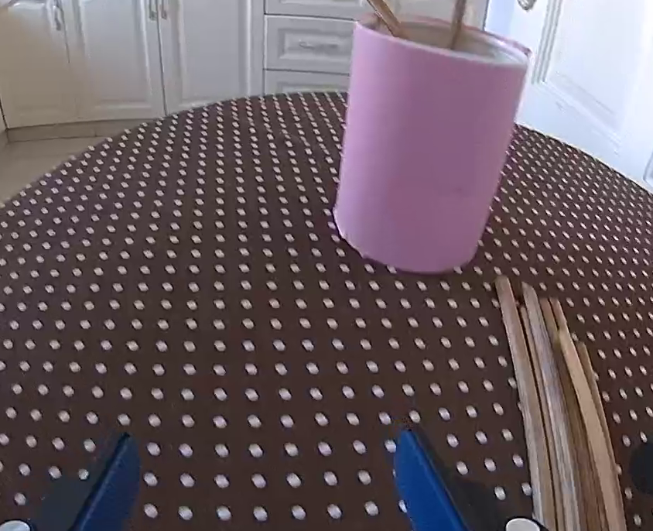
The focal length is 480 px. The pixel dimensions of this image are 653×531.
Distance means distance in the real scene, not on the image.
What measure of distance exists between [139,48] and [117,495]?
6.291 feet

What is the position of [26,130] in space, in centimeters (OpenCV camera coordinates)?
(-132.1, -65.3, 180.6)

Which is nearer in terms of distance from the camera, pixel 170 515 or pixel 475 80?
pixel 170 515

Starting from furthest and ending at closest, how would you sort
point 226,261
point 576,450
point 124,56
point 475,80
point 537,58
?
point 124,56 → point 537,58 → point 226,261 → point 475,80 → point 576,450

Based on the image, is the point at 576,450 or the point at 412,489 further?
the point at 576,450

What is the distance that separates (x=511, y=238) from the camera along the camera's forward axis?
27.3cm

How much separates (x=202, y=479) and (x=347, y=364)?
0.242 feet

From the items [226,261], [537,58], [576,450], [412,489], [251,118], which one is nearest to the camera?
[412,489]

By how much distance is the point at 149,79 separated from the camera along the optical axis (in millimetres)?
1729

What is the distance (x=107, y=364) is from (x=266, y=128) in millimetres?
237

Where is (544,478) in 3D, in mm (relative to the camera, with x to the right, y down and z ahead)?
(83, 76, 153)

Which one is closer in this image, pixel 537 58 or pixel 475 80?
pixel 475 80

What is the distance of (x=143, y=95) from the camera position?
1.774 metres

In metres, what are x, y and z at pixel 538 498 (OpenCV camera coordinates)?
(0.080, 0.081, 0.148)

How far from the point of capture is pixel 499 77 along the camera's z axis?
0.621 feet

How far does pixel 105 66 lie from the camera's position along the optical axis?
1.676 meters

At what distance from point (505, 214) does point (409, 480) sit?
232mm

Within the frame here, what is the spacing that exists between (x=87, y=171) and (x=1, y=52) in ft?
6.353

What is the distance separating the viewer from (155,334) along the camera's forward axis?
189 millimetres

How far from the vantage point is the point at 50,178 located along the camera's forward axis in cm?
28.2

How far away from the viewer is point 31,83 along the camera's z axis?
1.671 meters

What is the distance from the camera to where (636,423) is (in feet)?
0.584

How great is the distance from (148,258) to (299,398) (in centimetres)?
10.9
